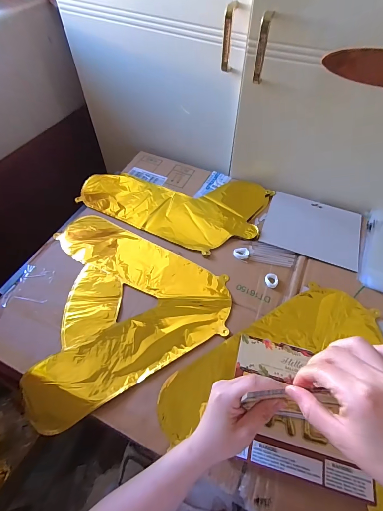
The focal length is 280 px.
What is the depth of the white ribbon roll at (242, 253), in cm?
55.5
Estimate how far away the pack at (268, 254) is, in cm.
55.9
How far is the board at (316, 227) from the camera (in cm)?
59.9
